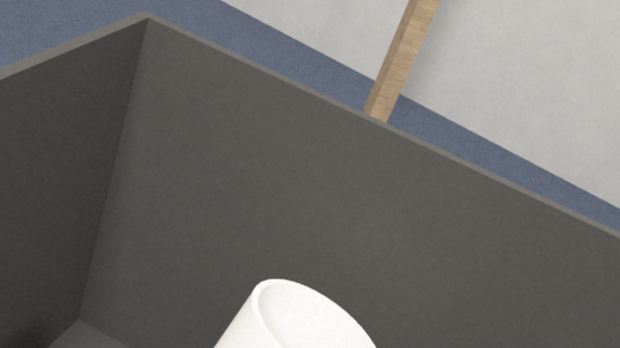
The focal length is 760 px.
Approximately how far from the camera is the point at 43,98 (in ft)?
1.076

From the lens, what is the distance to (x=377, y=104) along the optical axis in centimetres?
220.3

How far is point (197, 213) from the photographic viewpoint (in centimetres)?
42.9

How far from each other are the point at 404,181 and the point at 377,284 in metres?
0.064

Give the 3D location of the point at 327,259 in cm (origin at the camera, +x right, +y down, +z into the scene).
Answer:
(1.0, 4.6, 41.2)

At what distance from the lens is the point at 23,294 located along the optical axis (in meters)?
0.399

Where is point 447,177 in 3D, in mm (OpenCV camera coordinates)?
(66, 2, 371)

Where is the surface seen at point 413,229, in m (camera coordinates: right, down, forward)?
(0.052, 0.028, 0.388)

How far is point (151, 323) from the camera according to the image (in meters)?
0.474

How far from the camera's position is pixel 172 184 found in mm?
427

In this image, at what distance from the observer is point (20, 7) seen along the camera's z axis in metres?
2.730

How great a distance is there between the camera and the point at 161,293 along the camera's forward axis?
462mm

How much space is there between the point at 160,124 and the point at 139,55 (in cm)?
3.9

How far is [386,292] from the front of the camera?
1.338 ft
